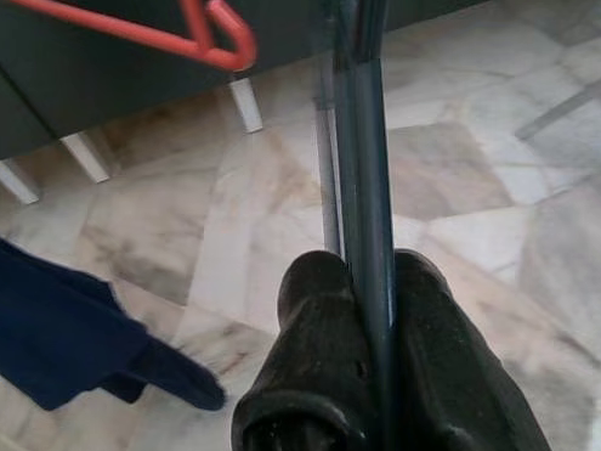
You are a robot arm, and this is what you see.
Find the depth of the surface at (50, 67). Answer in m. Return JSON.

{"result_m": 0.842}

Tell me if the surface at (169, 235) is nearer to the camera than 2 m. Return JSON.

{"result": true}

For this image, determine the depth of the surface at (228, 220). Answer in m. Return JSON.

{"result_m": 1.037}

For this image, is the camera closer to the surface at (483, 114) or not, when compared with the surface at (112, 95)? Return JSON.

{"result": false}

Say whether the surface at (567, 152) is located less than 2 m from the camera that shot this. Return JSON.

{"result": true}

how far is the surface at (483, 114) from the surface at (169, 235) in real life
Answer in m. Return JSON.

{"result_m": 0.729}

What's the camera's distance to the surface at (192, 325)? Answer in m. Return JSON.

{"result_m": 0.901}

